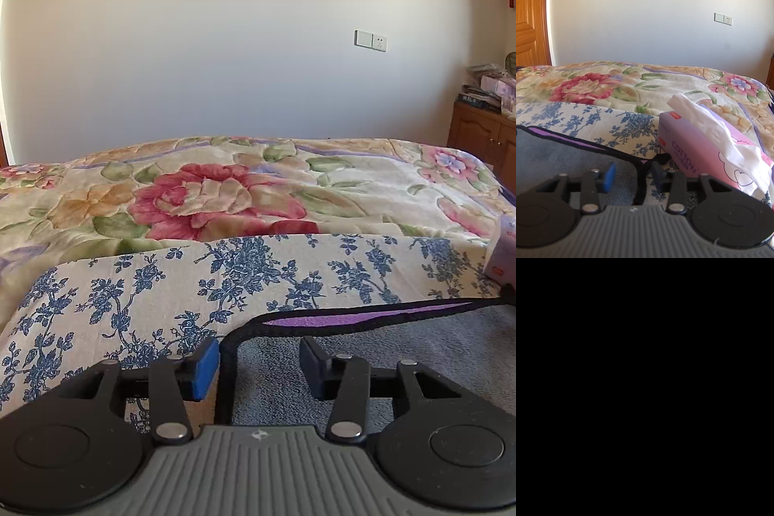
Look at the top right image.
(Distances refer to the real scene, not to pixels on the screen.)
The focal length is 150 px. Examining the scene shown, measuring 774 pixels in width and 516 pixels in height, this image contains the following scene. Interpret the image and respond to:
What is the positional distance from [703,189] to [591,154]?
0.554 feet

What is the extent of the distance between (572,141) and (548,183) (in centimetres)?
16.8

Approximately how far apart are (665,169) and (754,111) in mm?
410

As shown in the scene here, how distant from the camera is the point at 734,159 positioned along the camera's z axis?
114mm

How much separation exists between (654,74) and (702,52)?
3.076 feet

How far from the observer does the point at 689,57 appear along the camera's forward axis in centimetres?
124.4

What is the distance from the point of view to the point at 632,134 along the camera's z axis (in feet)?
0.846

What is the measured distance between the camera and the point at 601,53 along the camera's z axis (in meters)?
1.403

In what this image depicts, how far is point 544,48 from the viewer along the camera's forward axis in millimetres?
1316

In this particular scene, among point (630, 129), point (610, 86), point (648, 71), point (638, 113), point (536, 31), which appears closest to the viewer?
point (630, 129)

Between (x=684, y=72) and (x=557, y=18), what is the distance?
174.9 cm

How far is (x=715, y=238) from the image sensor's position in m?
0.036

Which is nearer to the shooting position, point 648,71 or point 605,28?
point 648,71

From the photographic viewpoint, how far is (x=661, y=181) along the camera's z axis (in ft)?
0.287

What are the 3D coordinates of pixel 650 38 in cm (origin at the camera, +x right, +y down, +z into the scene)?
(6.6, -87.1, 121.7)

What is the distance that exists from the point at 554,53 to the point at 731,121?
6.814 feet

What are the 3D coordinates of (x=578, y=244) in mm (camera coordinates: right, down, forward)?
(-21, 38, 33)

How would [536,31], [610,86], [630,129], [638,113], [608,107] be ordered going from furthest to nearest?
[536,31] → [610,86] → [608,107] → [638,113] → [630,129]

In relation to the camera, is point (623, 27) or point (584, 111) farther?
point (623, 27)

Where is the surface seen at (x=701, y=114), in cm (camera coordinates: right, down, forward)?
(6.1, -1.6, 15.0)

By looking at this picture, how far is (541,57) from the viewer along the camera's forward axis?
52.50 inches

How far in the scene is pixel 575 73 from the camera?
2.025 feet

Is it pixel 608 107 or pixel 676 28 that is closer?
pixel 608 107
